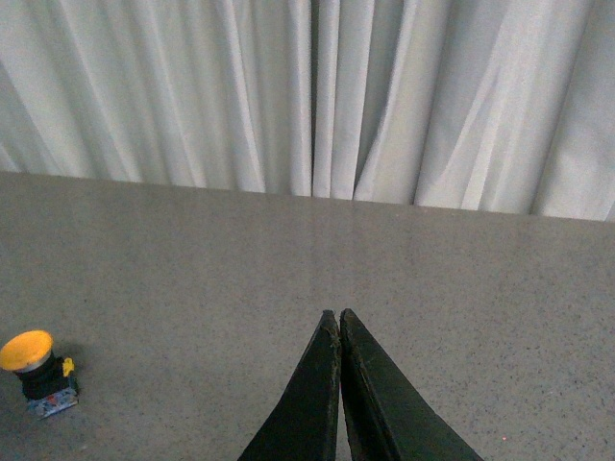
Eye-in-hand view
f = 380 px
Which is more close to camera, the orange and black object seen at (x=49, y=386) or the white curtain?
The orange and black object.

